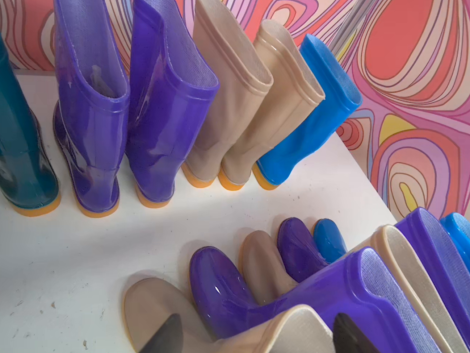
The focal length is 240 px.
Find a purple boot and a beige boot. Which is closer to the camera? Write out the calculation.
Purple boot: at (175, 84), depth ≈ 23.2 cm
Beige boot: at (221, 40), depth ≈ 30.0 cm
Depths: 23.2 < 30.0
Closer to the camera: purple boot
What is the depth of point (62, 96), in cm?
24.1
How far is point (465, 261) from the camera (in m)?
0.31
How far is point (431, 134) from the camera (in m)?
0.67
